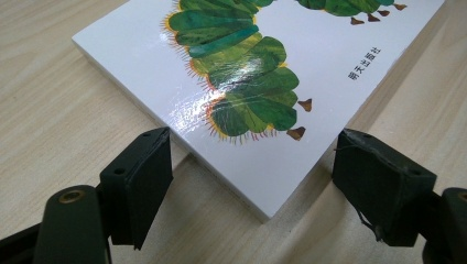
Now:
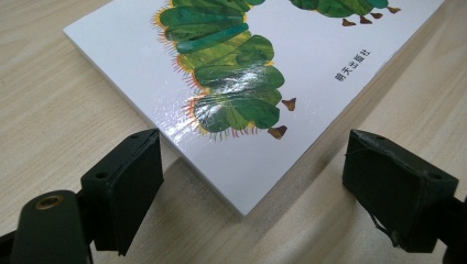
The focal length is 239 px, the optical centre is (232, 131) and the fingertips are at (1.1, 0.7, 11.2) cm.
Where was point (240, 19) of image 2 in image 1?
[250, 21]
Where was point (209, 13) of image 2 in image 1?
[218, 16]
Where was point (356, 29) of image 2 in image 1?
[364, 27]
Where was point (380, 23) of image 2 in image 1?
[388, 20]
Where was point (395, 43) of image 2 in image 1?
[404, 39]
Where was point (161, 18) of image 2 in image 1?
[170, 22]
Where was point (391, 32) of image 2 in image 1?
[399, 29]
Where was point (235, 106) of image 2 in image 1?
[253, 109]
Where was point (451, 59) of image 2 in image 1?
[457, 51]
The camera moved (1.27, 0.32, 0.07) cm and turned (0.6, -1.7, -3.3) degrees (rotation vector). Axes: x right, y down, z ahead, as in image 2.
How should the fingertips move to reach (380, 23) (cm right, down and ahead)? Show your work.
In image 1: (388, 20)
Lens distortion: small
Corrected for the turn = (388, 20) rotated by (-0.6, 1.7, 3.3) degrees = (404, 30)
Parallax in x = 404 - 380 = 24 px
Pixels from centre = 404 - 232 = 172 px
Depth = (focal length * move right - pixels from centre * move ahead) / parallax = (239 * 1.27 - 172 * 0.07) / 24 = (303.53 - 12.04) / 24 = 291.49 / 24 = 12.1 cm
Right of the camera = (x - centre x) * depth / focal length = (380 - 232) * 12.1 / 239 = 7.5 cm
Down from the camera = (y - centre y) * depth / focal length = (23 - 131) * 12.1 / 239 = -5.5 cm
Offset = (right, down, depth) - fingertips = (7.5, -5.5, 12.1) - (1.1, 0.7, 11.2) = (6.4, -6.2, 0.9) cm
Is that point where the fingertips would close? no
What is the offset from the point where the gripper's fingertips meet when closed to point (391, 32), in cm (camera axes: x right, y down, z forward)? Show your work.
In image 1: (399, 29)
Lens distortion: small
Corrected for the turn = (399, 29) rotated by (-0.6, 1.7, 3.3) degrees = (415, 40)
Parallax in x = 415 - 391 = 24 px
Pixels from centre = 415 - 232 = 183 px
Depth = (focal length * move right - pixels from centre * move ahead) / parallax = (239 * 1.27 - 183 * 0.07) / 24 = (303.53 - 12.81) / 24 = 290.72 / 24 = 12.1 cm
Right of the camera: about 8.2 cm
Down from the camera: about -5.1 cm
Offset = (right, down, depth) - fingertips = (8.2, -5.1, 12.1) - (1.1, 0.7, 11.2) = (7.1, -5.8, 0.9) cm
Is that point where the fingertips would close? no
